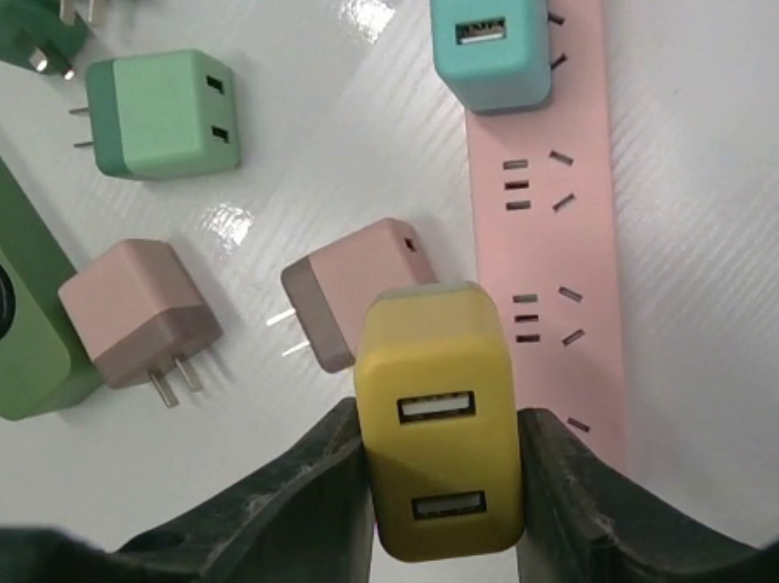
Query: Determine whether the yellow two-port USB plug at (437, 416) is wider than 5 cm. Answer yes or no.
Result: No.
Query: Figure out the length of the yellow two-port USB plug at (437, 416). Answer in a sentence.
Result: End to end, the yellow two-port USB plug at (437, 416) spans about 5 cm.
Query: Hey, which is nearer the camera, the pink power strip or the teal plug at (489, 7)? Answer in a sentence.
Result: Weighing the pink power strip against the teal plug at (489, 7) for camera distance, the nearer is the teal plug.
